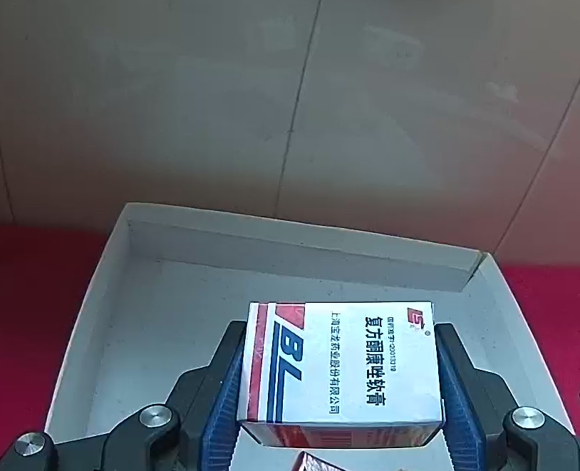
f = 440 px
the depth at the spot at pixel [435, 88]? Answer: 0.253 metres or so.
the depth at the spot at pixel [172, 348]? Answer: 0.235 metres or so.
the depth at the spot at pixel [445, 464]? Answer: 0.205 metres or so.
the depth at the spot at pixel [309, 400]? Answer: 0.096 metres or so.
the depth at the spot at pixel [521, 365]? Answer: 0.238 metres or so.
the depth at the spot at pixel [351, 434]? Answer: 0.094 metres or so.
